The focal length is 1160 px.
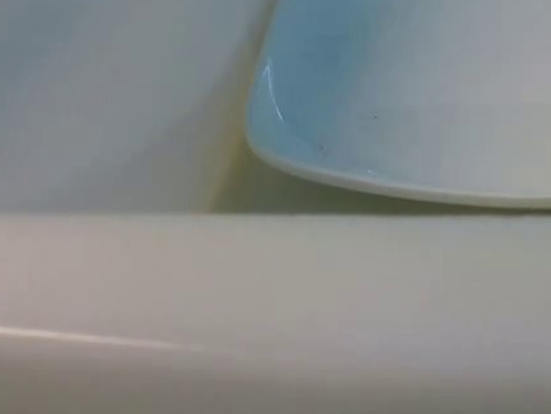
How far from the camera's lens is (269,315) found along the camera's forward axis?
0.134 m

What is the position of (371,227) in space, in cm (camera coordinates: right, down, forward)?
(1.2, 0.3, 14.4)

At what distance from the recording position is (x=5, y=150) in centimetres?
27.1

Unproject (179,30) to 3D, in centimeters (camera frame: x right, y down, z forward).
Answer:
(-2.9, -5.6, 37.8)

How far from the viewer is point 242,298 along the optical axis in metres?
0.137

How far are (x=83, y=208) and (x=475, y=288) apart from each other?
0.616ft

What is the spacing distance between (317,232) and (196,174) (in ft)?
0.790

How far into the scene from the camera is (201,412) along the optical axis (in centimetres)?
13.4

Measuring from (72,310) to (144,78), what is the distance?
0.215m

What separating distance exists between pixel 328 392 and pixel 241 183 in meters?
0.284

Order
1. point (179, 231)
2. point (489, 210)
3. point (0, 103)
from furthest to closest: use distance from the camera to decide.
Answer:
point (489, 210) > point (0, 103) > point (179, 231)

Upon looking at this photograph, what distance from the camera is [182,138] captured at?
1.231 feet

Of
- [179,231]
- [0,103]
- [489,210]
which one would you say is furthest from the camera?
[489,210]

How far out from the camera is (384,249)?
140 mm

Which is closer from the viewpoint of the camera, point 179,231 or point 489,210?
point 179,231

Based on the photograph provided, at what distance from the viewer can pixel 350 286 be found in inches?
5.32

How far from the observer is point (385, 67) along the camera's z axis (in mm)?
451

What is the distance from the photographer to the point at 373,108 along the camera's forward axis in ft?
1.403

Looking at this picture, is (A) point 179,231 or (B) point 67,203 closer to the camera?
(A) point 179,231

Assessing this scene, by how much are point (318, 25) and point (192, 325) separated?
34.9cm

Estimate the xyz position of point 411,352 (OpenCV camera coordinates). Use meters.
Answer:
(0.015, 0.016, 0.126)

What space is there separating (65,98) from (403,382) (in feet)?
0.630
